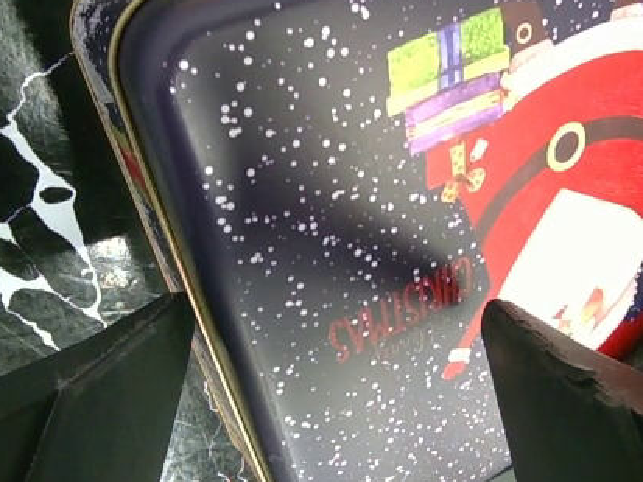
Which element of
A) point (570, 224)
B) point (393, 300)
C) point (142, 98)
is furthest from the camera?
point (570, 224)

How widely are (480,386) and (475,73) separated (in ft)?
0.295

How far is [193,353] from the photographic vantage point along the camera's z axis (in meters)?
0.194

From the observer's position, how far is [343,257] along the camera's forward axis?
12.9 cm

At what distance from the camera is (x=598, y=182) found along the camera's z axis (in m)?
0.163

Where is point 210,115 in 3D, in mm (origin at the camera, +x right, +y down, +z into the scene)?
(-19, -21, 103)

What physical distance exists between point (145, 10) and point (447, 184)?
0.072 meters

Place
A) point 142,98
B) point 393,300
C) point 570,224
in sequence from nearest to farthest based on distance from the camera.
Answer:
point 142,98
point 393,300
point 570,224

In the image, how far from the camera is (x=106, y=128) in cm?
14.8

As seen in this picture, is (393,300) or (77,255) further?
(77,255)

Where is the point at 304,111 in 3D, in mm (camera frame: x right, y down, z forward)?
(-3, -24, 111)

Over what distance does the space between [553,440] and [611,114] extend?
9.2 cm

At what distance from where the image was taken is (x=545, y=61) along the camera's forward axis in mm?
135

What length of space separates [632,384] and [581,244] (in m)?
0.087

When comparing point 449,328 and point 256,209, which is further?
point 449,328

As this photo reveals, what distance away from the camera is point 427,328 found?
0.495 feet

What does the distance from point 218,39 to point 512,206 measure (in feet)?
0.279

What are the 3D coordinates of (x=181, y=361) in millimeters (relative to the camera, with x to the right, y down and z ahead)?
(-32, 28, 142)

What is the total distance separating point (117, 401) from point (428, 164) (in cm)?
7.7

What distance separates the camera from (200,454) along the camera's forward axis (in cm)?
21.6

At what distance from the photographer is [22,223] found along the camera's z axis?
153mm

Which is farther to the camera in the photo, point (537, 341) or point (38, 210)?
point (38, 210)

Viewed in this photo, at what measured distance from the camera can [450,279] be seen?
0.148m
